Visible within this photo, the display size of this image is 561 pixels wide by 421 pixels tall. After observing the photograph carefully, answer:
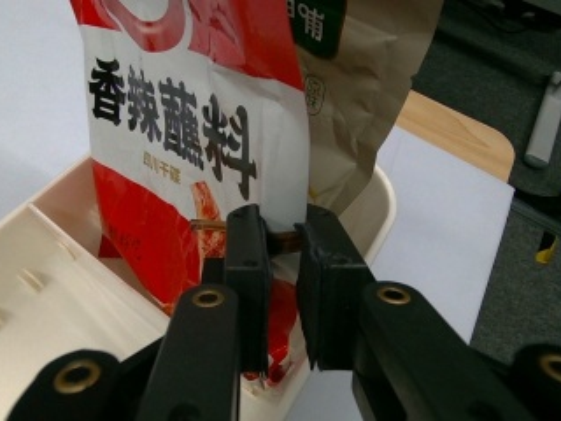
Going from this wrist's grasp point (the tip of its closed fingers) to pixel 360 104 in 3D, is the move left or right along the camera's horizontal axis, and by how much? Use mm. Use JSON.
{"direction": "right", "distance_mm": 28}

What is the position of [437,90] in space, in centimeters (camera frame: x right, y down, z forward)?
(55.7, -43.0, 141.5)

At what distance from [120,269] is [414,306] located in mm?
177

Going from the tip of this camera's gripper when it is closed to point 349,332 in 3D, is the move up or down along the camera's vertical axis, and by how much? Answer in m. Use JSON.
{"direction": "down", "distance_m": 0.018}

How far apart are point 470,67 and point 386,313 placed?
171.1 cm

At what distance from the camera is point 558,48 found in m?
1.685

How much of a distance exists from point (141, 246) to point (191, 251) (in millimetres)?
41

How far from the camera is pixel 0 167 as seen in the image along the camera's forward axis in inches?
9.18

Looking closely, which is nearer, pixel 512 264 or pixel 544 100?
pixel 512 264

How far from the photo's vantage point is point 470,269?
0.260m

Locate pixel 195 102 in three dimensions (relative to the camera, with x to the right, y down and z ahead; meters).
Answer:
(-0.024, -0.031, 0.106)

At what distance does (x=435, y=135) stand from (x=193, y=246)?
0.889ft

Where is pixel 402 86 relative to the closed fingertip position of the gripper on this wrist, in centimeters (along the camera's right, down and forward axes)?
(3.7, -4.4, 0.4)

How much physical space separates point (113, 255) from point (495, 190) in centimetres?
27.3

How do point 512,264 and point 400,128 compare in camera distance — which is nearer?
point 400,128

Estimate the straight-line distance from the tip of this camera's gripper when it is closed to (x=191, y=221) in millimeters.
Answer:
45

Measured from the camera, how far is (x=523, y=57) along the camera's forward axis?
1614mm

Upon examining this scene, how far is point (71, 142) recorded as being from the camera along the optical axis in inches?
9.94

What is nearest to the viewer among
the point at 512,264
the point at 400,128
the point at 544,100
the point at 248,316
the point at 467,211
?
the point at 248,316

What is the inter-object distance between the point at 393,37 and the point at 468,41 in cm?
178.6

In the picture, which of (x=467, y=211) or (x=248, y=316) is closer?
(x=248, y=316)

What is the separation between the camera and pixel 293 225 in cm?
9.6

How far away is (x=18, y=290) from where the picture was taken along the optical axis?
0.609ft

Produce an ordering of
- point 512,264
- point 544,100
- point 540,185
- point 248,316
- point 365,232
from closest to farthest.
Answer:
point 248,316
point 365,232
point 512,264
point 540,185
point 544,100

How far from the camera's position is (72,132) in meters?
0.257

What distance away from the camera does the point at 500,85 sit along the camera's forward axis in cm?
149.1

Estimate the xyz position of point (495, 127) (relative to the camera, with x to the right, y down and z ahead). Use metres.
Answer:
(0.731, -0.286, 1.370)
